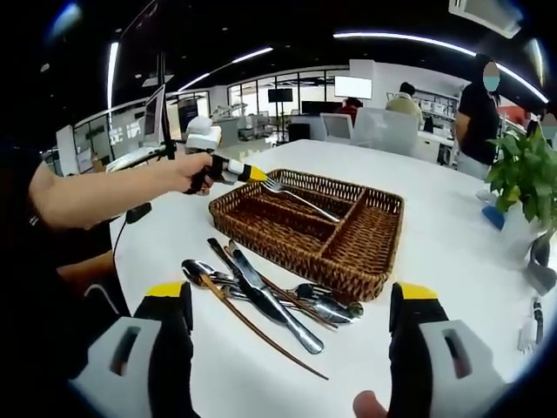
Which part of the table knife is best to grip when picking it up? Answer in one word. Handle
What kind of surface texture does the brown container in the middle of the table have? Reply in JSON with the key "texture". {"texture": "woven"}
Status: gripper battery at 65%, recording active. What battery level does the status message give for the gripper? The gripper battery is at 65%.
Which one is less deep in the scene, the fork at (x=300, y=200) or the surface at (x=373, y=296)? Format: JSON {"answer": "surface at (x=373, y=296)"}
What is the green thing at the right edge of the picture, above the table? It is a leafy plant.
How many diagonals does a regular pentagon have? Five diagonals
